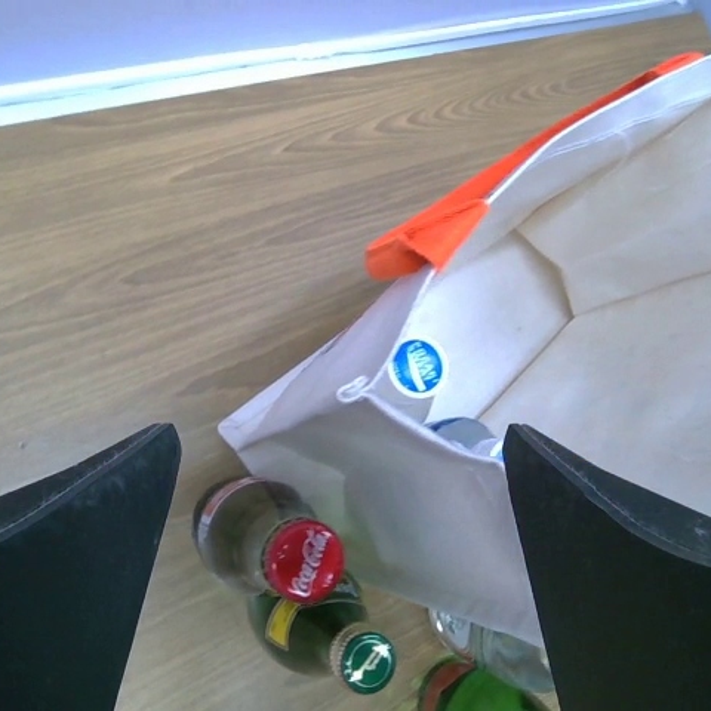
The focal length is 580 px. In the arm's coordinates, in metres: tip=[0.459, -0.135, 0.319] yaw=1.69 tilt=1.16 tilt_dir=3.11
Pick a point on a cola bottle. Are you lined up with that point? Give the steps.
Cola bottle: pixel (282, 533)
Going straight down, the gripper lands at: (253, 475)
Offset right in the picture ≈ -0.002 m
Offset up in the picture ≈ -0.026 m
Picture right, in the arm's axes = (cos(yaw), sin(yaw)) = (cos(1.69), sin(1.69)) = (-0.119, 0.993)
Picture up, in the arm's axes = (-sin(yaw), cos(yaw)) = (-0.993, -0.119)
Move = offset right × picture right + offset up × picture up = -0.002 × (-0.119, 0.993) + (-0.026) × (-0.993, -0.119) = (0.026, 0.001) m
New position = tip + move = (0.459, -0.135) + (0.026, 0.001) = (0.485, -0.134) m
Distance to move = √(0.026² + 0.001²) = 0.026 m
Lined up (within 0.02 m)? 0.026 ≥ 0.02, so no
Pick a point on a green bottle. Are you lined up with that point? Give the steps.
Green bottle: pixel (322, 637)
Going straight down, the gripper lands at: (253, 475)
Offset right in the picture ≈ 0.037 m
Offset up in the picture ≈ -0.077 m
Picture right, in the arm's axes = (cos(yaw), sin(yaw)) = (cos(1.69), sin(1.69)) = (-0.119, 0.993)
Picture up, in the arm's axes = (-sin(yaw), cos(yaw)) = (-0.993, -0.119)
Move = offset right × picture right + offset up × picture up = 0.037 × (-0.119, 0.993) + (-0.077) × (-0.993, -0.119) = (0.072, 0.046) m
New position = tip + move = (0.459, -0.135) + (0.072, 0.046) = (0.531, -0.089) m
Distance to move = √(0.072² + 0.046²) = 0.085 m
Lined up (within 0.02 m)? 0.085 ≥ 0.02, so no
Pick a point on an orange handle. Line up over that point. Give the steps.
Orange handle: pixel (427, 237)
Going straight down, the gripper lands at: (253, 475)
Offset right in the picture ≈ 0.045 m
Offset up in the picture ≈ 0.081 m
Picture right, in the arm's axes = (cos(yaw), sin(yaw)) = (cos(1.69), sin(1.69)) = (-0.119, 0.993)
Picture up, in the arm's axes = (-sin(yaw), cos(yaw)) = (-0.993, -0.119)
Move = offset right × picture right + offset up × picture up = 0.045 × (-0.119, 0.993) + 0.081 × (-0.993, -0.119) = (-0.086, 0.035) m
New position = tip + move = (0.459, -0.135) + (-0.086, 0.035) = (0.373, -0.100) m
Distance to move = √((-0.086)² + 0.035²) = 0.093 m
Lined up already (within 0.02 m)? 0.093 ≥ 0.02, so no
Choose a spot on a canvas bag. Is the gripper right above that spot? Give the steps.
Canvas bag: pixel (621, 289)
Going straight down, the gripper lands at: (253, 475)
Offset right in the picture ≈ 0.296 m
Offset up in the picture ≈ 0.157 m
Picture right, in the arm's axes = (cos(yaw), sin(yaw)) = (cos(1.69), sin(1.69)) = (-0.119, 0.993)
Picture up, in the arm's axes = (-sin(yaw), cos(yaw)) = (-0.993, -0.119)
Move = offset right × picture right + offset up × picture up = 0.296 × (-0.119, 0.993) + 0.157 × (-0.993, -0.119) = (-0.191, 0.275) m
New position = tip + move = (0.459, -0.135) + (-0.191, 0.275) = (0.268, 0.140) m
Distance to move = √((-0.191)² + 0.275²) = 0.335 m
Lined up (within 0.02 m)? 0.335 ≥ 0.02, so no
